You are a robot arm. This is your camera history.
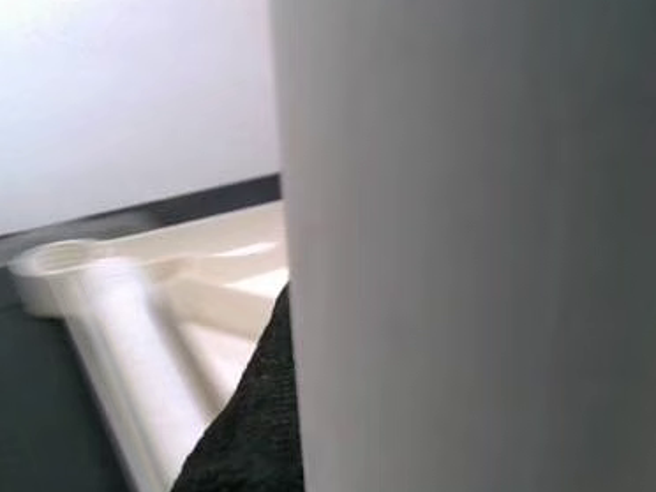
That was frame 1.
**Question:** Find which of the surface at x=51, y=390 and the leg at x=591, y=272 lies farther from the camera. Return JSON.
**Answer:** {"estimate": "surface at x=51, y=390"}

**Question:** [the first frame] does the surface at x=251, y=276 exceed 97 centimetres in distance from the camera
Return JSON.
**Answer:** {"estimate": false}

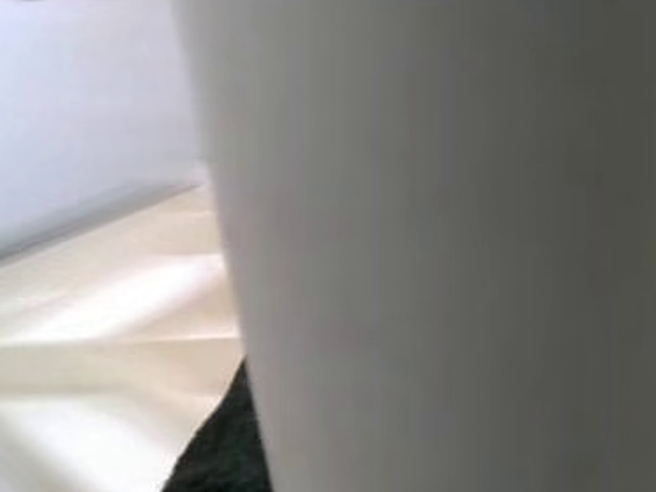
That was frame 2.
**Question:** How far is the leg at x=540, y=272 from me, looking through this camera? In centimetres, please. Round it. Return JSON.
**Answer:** {"estimate_cm": 4}

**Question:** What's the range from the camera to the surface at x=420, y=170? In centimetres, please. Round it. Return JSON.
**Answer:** {"estimate_cm": 4}

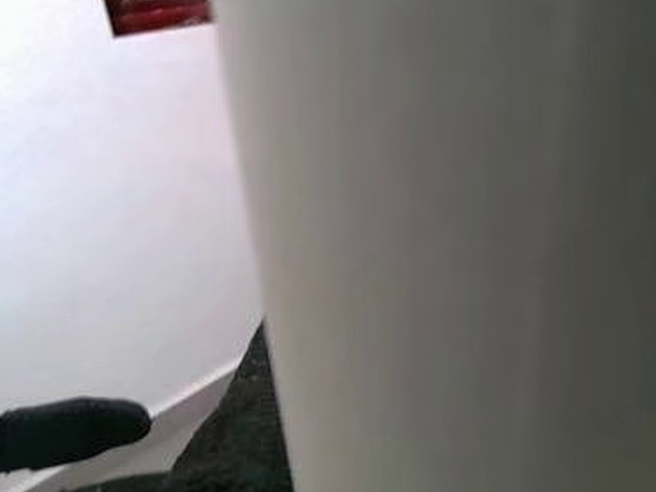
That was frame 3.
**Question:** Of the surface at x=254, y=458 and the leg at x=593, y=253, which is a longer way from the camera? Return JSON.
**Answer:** {"estimate": "surface at x=254, y=458"}

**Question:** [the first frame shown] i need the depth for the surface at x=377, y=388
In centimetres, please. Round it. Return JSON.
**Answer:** {"estimate_cm": 6}

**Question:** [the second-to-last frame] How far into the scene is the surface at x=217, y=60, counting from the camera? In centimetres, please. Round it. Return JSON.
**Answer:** {"estimate_cm": 5}

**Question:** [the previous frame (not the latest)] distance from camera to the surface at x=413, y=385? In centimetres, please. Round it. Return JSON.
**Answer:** {"estimate_cm": 5}

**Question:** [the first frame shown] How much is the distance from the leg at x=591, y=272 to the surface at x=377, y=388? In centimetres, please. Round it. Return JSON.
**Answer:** {"estimate_cm": 2}

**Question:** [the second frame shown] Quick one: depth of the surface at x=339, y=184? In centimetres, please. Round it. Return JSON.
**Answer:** {"estimate_cm": 5}

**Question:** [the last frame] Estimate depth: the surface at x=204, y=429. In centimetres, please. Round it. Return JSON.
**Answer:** {"estimate_cm": 8}

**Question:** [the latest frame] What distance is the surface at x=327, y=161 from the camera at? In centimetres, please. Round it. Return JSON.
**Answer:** {"estimate_cm": 5}

